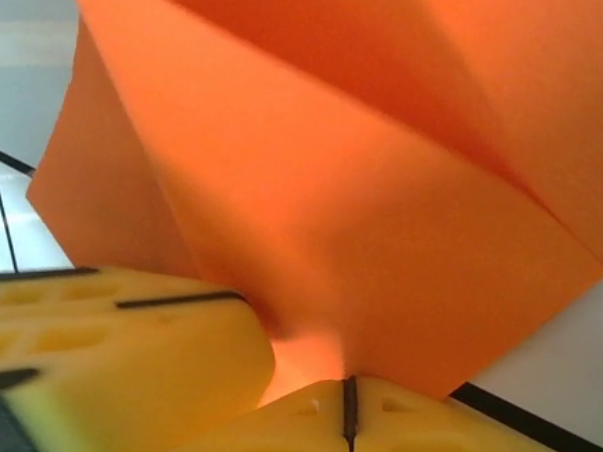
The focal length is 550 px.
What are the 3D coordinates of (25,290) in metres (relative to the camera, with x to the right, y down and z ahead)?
(-0.051, 0.012, 0.106)

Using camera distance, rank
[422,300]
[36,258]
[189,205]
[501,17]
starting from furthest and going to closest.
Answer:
[36,258], [189,205], [422,300], [501,17]

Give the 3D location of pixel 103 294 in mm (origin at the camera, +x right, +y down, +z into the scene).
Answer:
(-37, 13, 106)

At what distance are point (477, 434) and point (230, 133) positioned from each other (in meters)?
0.06

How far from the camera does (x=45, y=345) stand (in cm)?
8.3

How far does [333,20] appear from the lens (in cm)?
6.9

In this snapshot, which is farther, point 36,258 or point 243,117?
point 36,258

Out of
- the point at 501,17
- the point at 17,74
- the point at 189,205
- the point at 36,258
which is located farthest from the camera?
the point at 36,258

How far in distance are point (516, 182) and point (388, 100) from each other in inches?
0.72

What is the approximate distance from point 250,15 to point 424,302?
4.7 centimetres

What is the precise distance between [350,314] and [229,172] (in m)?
0.03

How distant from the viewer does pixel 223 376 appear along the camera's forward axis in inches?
3.51

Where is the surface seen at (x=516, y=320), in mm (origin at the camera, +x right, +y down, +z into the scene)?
(27, 12, 68)

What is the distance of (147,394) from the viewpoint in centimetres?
7.8

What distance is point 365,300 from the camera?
0.08m

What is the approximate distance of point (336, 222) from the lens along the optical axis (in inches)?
3.11

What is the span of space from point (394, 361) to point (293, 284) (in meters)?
0.02

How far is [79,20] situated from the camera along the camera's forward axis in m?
0.12

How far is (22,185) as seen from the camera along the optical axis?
0.579 feet

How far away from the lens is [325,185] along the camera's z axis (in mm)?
77

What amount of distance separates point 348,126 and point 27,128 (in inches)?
4.88

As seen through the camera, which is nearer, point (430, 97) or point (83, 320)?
point (430, 97)

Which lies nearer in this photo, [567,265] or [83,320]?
[567,265]
